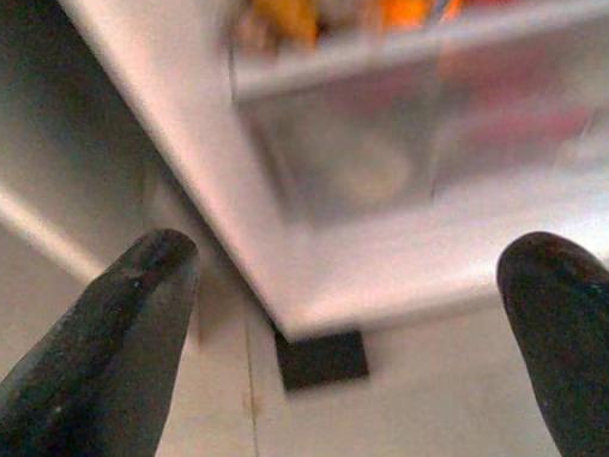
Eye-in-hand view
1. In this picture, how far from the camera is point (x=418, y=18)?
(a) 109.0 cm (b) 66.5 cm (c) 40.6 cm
c
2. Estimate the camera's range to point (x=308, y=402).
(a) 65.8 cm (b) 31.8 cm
a
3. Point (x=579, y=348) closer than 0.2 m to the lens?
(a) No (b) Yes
b
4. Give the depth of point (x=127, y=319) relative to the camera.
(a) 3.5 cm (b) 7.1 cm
b
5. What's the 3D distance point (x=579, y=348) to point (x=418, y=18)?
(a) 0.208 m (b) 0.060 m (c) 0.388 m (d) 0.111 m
c
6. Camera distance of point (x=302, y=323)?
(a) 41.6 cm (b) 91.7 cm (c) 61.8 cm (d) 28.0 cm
c
